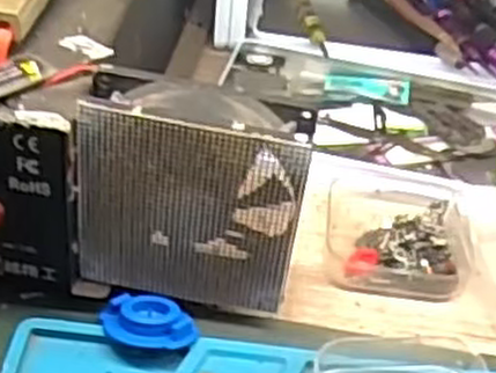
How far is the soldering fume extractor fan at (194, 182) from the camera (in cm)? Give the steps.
Opposite edges: (75, 175), (308, 175)
Actual size: about 8.7 cm
Size in pixels = 308 - 75 = 233 px
Focal length: about 880 px
Depth = focal length * actual size / size in pixels = 880 * 8.7 / 233 = 32.9 cm
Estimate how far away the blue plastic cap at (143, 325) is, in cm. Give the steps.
Opposite edges: (100, 321), (197, 327)
Actual size: about 3.7 cm
Size in pixels = sqrt((197 - 100)^2 + (327 - 321)^2) = 97 px
Depth = focal length * actual size / size in pixels = 880 * 3.7 / 97 = 33.6 cm
